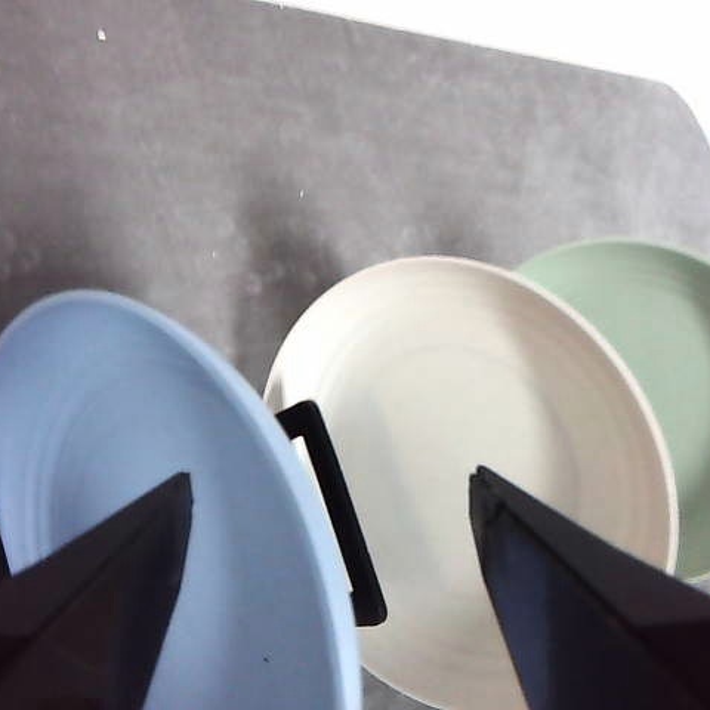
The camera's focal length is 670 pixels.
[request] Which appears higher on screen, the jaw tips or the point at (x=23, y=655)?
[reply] the jaw tips
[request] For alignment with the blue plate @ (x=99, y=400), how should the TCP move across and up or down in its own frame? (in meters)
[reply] left: 0.08 m and down: 0.03 m
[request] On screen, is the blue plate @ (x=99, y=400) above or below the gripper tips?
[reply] above
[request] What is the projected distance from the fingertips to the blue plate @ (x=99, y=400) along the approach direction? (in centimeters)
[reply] approx. 11 cm
